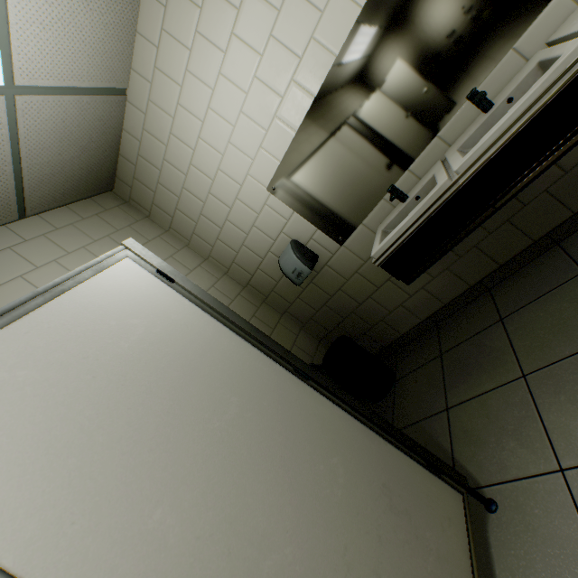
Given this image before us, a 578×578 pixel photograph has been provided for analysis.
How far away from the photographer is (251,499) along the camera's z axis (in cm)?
83

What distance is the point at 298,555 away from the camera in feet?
2.64

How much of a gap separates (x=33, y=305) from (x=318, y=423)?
1018mm

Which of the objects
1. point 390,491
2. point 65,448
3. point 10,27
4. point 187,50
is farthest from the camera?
point 187,50

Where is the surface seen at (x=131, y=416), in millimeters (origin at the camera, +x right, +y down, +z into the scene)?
(-444, 360, 814)

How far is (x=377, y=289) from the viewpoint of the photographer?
2596 millimetres

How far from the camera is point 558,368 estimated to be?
4.70 feet

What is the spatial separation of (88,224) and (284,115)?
1962 mm

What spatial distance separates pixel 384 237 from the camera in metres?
1.98

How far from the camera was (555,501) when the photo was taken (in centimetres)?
112

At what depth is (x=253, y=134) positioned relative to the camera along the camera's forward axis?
88.2 inches

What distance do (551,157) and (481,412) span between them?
1347 millimetres

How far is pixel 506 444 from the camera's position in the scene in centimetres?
142

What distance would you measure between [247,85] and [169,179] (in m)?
1.13

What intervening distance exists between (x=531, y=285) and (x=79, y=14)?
3.31 metres

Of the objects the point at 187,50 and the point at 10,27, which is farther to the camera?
the point at 187,50

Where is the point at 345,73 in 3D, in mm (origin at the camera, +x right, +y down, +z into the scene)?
(362, -1381, 1853)

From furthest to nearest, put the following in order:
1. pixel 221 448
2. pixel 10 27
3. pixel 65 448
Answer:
pixel 10 27 → pixel 221 448 → pixel 65 448

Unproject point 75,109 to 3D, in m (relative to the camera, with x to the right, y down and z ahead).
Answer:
(-1.55, -1.30, 2.10)

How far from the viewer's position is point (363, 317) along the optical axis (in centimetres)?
281

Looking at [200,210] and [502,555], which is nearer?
[502,555]

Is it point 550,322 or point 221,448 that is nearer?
point 221,448

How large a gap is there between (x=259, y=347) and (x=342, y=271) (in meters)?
1.61
